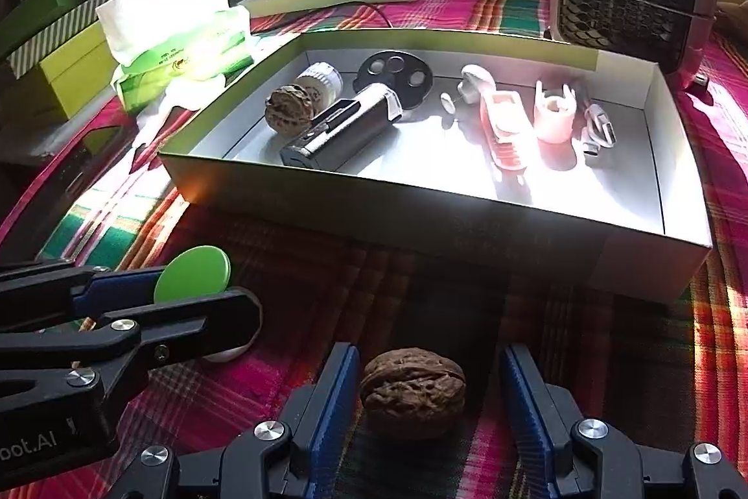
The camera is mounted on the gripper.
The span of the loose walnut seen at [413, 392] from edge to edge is 2.9 centimetres.
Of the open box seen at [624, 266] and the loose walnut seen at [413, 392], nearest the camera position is the loose walnut.
